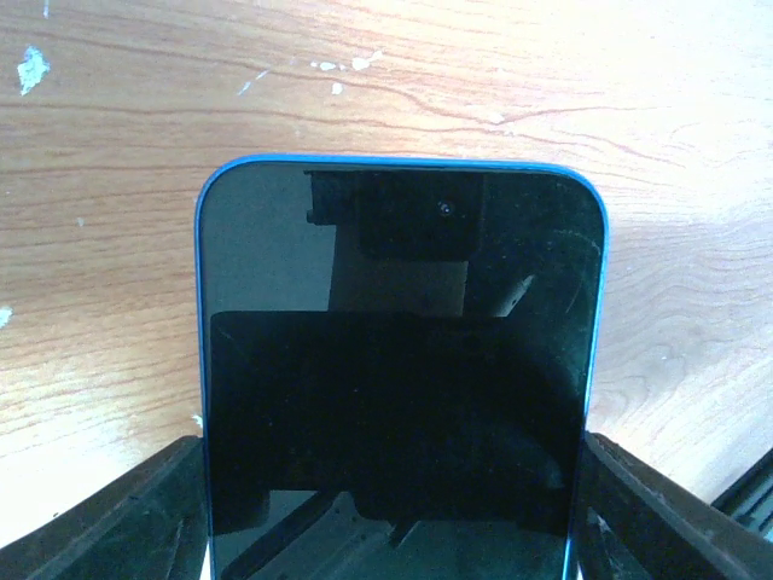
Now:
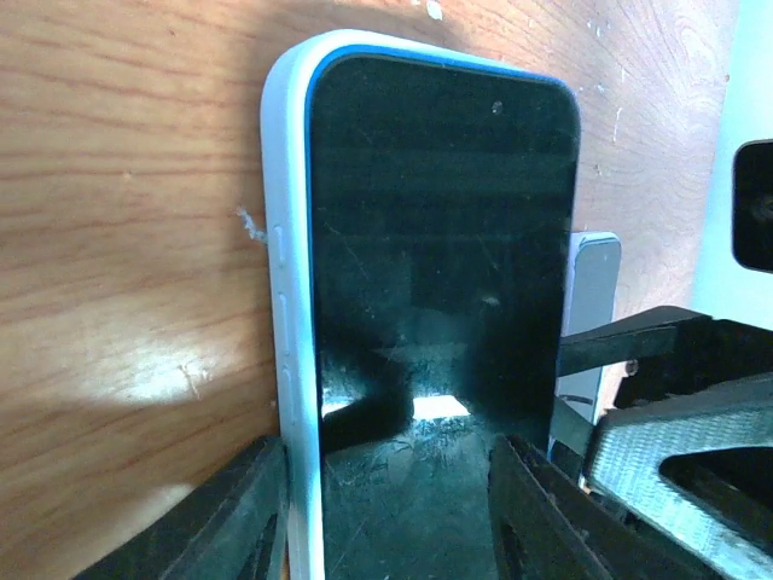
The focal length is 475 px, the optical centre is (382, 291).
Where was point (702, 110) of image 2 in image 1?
[749, 179]
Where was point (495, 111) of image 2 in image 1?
moved
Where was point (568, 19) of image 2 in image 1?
hidden
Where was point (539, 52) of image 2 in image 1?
hidden
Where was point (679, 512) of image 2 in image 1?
out of view
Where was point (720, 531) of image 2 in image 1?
out of view
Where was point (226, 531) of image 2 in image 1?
on the gripper
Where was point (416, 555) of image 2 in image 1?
out of view
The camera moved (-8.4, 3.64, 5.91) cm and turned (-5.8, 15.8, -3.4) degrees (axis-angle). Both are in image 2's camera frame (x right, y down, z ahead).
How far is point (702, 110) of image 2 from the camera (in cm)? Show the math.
Match in image 1: (749, 179)
Lens distortion: small
Corrected for the turn = (749, 179) rotated by (5.8, -15.8, 3.4) degrees = (585, 164)
Parallax in x = 585 - 702 = -117 px
Pixels from centre = 585 - 382 = 203 px
Depth = (focal length * move right - pixels from centre * move ahead) / parallax = (475 * (-8.4) - 203 * 5.91) / (-117) = (-3990 - 1199.73) / (-117) = -5189.73 / (-117) = 44.4 cm
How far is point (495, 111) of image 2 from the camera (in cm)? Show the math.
Match in image 1: it moved, so can't triangulate
Depth by eye ≈ 9.6 cm
